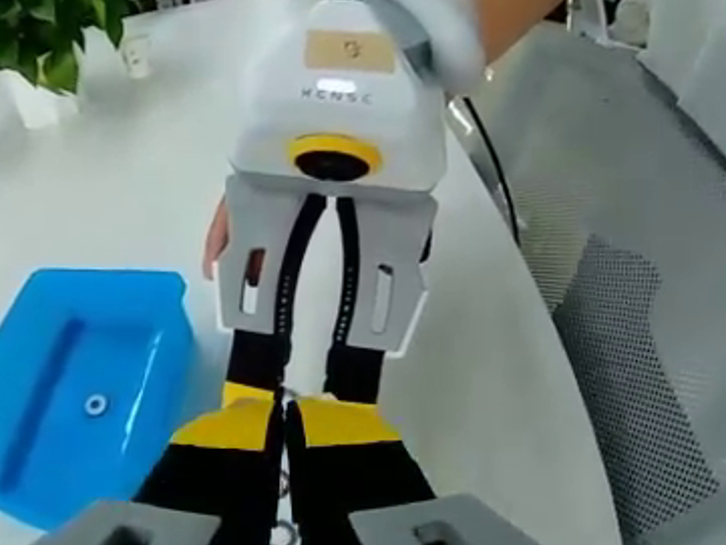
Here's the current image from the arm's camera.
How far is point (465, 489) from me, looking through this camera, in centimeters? 20.1 centimeters
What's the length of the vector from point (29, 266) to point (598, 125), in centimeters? 52.4 centimeters
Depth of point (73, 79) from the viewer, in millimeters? 457 millimeters
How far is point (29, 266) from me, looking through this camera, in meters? 0.304 meters
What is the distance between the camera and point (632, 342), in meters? 0.251 meters
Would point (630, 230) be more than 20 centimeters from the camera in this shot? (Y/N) Y
